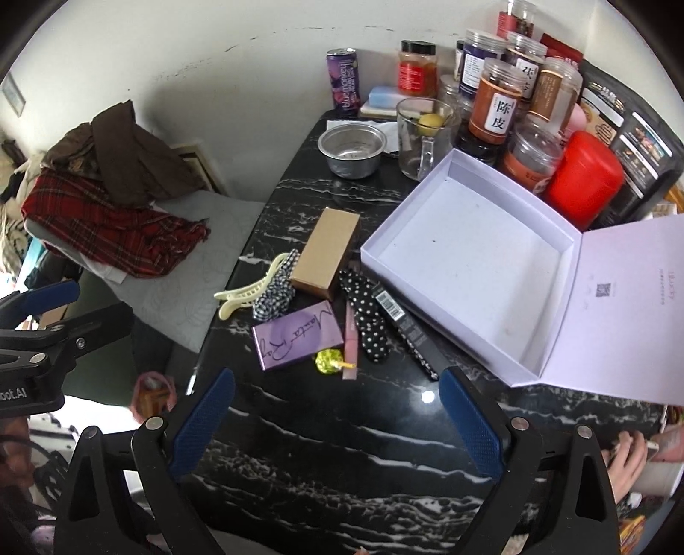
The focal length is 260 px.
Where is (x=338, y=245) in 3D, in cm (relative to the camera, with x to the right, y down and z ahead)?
(0.2, -4.9, 28.1)

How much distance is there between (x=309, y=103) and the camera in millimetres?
477

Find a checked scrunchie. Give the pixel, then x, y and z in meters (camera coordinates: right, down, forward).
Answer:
(274, 295), at (-0.068, 0.004, 0.283)

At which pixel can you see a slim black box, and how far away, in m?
[406,325], 0.251 m

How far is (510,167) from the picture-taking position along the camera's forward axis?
0.286 meters

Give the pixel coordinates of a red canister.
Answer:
[584, 179]

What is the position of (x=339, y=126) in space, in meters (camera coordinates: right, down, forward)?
(0.004, -0.254, 0.347)

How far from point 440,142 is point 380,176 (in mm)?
114

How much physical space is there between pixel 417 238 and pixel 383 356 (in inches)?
6.04

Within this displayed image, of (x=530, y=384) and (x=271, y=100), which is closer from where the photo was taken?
(x=530, y=384)

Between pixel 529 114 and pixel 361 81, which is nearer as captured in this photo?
pixel 529 114

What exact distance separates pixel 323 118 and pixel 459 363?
1.655 feet

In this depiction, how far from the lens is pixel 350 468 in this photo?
0.224 meters

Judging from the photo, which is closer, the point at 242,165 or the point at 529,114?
the point at 529,114

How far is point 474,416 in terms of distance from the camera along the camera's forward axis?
2.97 inches

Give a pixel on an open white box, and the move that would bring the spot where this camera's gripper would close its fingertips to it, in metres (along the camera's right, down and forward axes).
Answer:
(466,256), offset (0.158, -0.079, 0.166)

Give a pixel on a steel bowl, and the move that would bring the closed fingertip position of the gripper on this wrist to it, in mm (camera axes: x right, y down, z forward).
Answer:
[353, 150], offset (25, -264, 252)

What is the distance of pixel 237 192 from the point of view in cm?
86.4

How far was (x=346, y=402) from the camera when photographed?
25.2 cm

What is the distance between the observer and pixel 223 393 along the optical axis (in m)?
0.097

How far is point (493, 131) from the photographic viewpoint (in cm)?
25.5

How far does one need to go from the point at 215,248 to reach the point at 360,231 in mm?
532

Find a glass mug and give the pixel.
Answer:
[421,137]
